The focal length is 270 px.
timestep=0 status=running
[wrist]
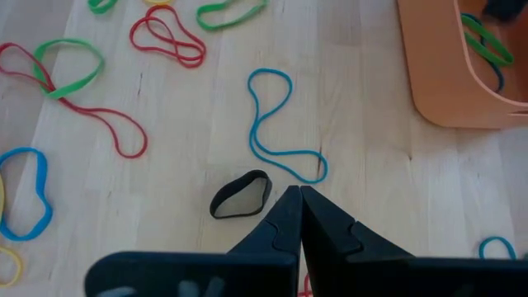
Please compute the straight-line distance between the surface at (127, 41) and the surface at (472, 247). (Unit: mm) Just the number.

361

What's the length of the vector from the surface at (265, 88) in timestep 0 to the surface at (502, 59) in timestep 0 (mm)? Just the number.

250

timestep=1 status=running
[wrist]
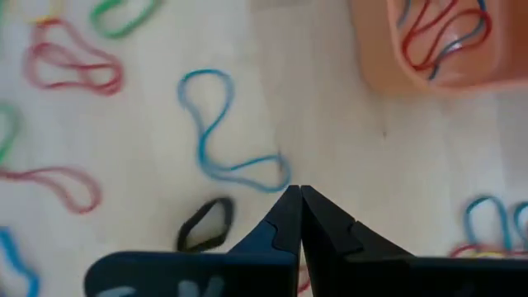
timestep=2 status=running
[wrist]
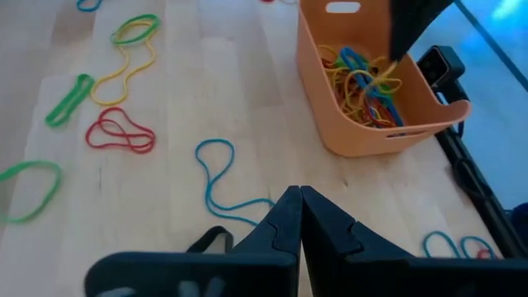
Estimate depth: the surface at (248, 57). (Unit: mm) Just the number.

368

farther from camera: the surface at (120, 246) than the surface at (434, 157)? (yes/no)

no

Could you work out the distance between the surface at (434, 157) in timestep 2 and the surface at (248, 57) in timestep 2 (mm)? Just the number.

271

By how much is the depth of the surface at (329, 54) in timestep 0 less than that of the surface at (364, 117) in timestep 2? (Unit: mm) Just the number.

53

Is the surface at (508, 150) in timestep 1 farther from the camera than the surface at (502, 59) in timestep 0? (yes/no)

no

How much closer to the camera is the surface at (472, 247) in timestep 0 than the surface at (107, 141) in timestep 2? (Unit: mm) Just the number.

51

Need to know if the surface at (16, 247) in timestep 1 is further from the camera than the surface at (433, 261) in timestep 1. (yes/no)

yes

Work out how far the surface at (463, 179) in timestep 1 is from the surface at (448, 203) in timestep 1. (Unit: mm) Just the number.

23

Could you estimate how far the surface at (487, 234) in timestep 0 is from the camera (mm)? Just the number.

238

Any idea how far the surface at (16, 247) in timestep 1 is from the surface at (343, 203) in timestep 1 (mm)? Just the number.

264

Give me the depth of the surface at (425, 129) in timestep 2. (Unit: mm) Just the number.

247

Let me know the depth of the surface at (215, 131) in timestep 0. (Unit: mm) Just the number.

232

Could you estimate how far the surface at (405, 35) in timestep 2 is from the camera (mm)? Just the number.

250

